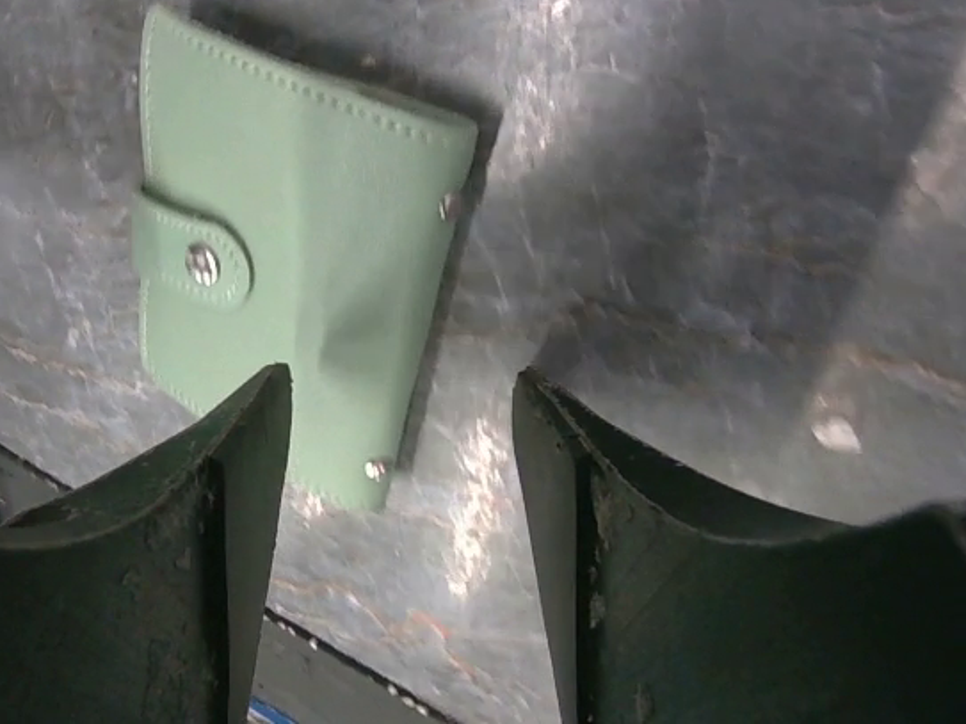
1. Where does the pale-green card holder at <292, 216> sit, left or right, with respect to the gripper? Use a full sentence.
From the hand's current position, the pale-green card holder at <292, 216> is to the left.
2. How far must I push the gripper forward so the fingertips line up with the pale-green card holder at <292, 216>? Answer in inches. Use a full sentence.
The gripper's remaining advance to be level with the pale-green card holder at <292, 216> is 1.0 inches.
